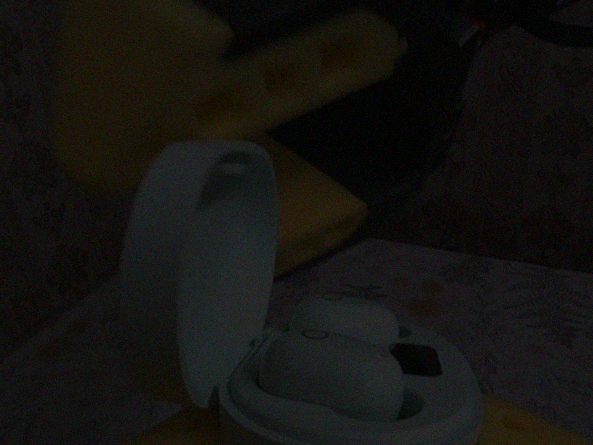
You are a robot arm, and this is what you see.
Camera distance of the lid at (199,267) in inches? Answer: Maybe 3.4 inches.
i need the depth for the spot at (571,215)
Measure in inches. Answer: 26.6 inches from the camera.
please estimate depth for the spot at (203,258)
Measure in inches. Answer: It's 3.5 inches away.
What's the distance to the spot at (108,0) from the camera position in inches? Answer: Roughly 3.3 inches from the viewpoint.
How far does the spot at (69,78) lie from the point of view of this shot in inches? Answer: The depth is 3.7 inches.
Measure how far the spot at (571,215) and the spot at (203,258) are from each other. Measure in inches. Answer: ~27.5 inches
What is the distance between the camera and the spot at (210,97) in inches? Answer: The depth is 3.7 inches.
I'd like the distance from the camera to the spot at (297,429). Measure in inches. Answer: Maybe 2.5 inches.
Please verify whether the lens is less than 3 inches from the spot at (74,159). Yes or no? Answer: no
